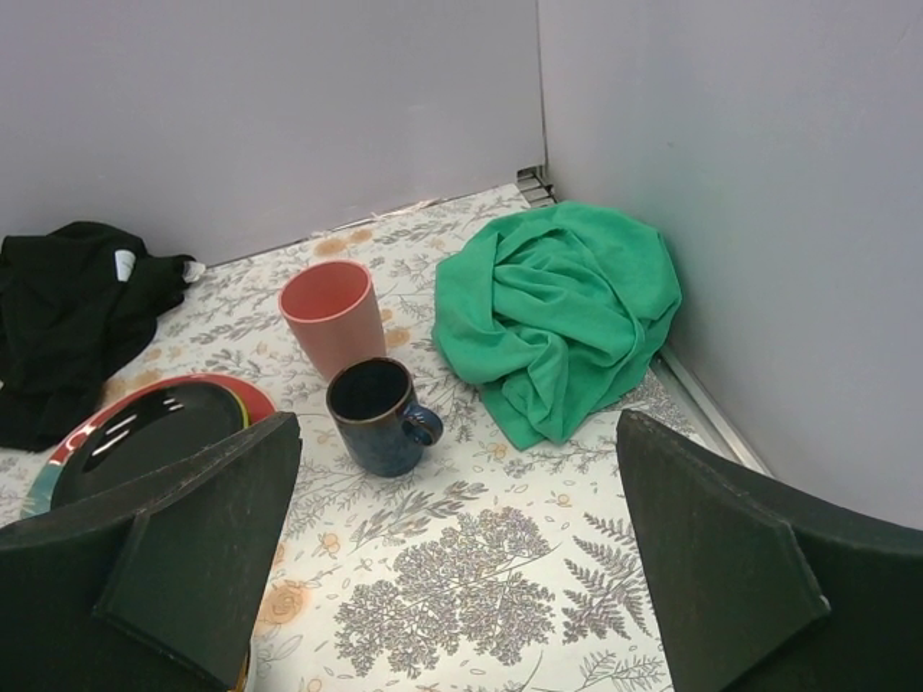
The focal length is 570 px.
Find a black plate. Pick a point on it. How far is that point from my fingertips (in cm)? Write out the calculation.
Where the fingertips would meet: at (456, 425), depth ≈ 14.9 cm
Black plate: at (175, 421), depth ≈ 45.8 cm
Ahead = object depth - fingertip depth = 45.8 - 14.9 = 30.9 cm
Right of the fingertips ≈ -23.2 cm
Down from the fingertips ≈ 3.7 cm
Distance = sqrt(ahead^2 + right^2 + down^2) = sqrt(30.9^2 + (-23.2)^2 + 3.7^2) = 38.8 cm
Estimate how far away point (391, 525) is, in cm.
41.9
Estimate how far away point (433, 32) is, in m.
0.63
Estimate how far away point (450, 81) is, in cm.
67.0
